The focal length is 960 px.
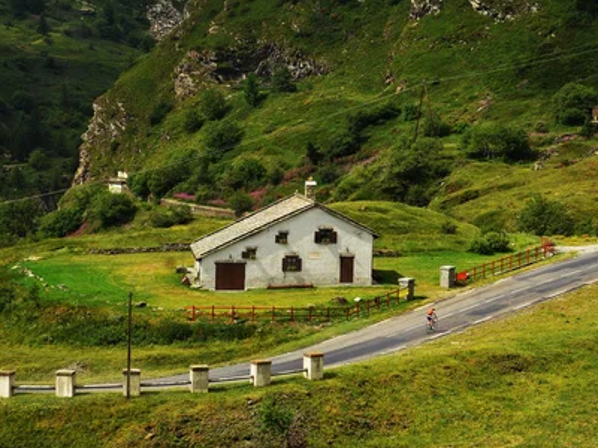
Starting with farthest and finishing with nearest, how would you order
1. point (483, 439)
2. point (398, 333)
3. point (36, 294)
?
point (36, 294) > point (398, 333) > point (483, 439)

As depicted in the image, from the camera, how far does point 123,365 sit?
49.6m

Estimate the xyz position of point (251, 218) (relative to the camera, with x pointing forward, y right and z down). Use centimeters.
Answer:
(7011, -342, -38)

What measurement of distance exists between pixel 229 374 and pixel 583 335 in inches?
684

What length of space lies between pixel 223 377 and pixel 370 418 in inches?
353

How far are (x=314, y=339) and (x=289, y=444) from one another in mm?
15365

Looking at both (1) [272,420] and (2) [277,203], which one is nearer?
(1) [272,420]

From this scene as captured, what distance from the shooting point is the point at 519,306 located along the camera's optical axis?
5470 centimetres

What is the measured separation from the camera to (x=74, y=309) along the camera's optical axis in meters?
57.7

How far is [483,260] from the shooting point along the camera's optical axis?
72.1 meters

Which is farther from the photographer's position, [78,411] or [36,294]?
[36,294]

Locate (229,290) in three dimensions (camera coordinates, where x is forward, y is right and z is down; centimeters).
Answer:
(6537, -470, 451)

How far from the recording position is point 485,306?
5563 centimetres

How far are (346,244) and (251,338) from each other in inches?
618

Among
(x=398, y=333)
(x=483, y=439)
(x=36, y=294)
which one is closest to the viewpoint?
(x=483, y=439)

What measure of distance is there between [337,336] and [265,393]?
12847 millimetres

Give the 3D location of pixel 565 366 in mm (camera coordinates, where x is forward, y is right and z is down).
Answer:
(42940, 12074, 6467)

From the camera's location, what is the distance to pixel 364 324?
178 ft

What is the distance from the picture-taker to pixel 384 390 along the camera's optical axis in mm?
40490

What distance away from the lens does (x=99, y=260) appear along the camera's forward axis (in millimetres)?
76959

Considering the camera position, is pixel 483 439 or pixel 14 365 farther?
pixel 14 365

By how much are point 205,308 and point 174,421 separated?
19.4 m

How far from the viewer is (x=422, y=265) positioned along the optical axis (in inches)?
2875
